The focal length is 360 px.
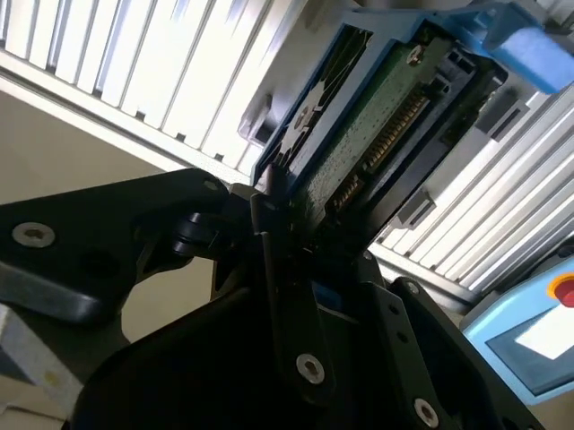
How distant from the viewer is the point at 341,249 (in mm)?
118

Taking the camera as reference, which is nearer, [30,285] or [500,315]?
[30,285]

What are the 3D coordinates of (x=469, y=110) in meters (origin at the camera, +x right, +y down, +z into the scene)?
(0.050, -0.028, 0.095)

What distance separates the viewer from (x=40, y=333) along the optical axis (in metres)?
0.06

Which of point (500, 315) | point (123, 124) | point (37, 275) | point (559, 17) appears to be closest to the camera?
point (37, 275)

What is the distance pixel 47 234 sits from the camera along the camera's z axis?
0.07 metres

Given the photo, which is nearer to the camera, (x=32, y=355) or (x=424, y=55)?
(x=32, y=355)

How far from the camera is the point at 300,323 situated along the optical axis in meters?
0.08

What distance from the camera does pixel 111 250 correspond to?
74 mm

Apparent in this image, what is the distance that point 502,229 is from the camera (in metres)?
0.39

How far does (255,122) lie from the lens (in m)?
0.32

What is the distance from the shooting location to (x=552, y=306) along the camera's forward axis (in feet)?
1.29

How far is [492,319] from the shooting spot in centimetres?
40.3

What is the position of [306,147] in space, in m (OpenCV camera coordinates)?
(0.009, -0.028, 0.148)

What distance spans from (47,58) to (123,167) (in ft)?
0.38

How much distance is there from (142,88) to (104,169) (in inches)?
4.01

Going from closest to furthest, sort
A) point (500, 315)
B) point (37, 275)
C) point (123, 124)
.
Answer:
1. point (37, 275)
2. point (123, 124)
3. point (500, 315)

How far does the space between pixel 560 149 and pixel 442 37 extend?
323 mm

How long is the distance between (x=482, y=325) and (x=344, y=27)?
0.38 meters

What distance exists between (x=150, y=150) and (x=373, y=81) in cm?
28.8

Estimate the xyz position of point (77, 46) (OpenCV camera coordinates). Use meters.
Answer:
(-0.181, -0.146, 0.306)

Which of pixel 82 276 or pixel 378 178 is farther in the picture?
pixel 378 178
